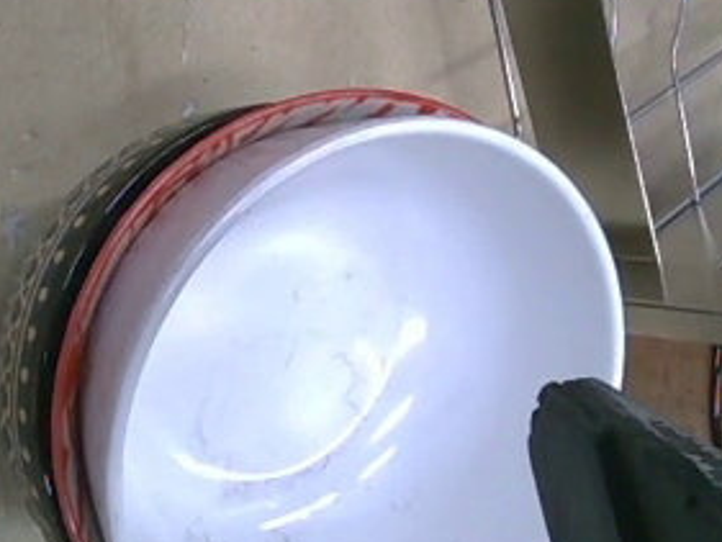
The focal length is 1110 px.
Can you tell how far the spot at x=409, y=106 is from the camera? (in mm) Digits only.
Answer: 202
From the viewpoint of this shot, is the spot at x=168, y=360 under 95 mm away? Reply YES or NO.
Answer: NO
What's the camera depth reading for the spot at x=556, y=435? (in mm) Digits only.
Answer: 154
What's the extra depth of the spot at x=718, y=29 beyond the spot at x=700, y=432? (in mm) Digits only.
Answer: 101
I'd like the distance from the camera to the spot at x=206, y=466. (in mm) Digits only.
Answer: 233
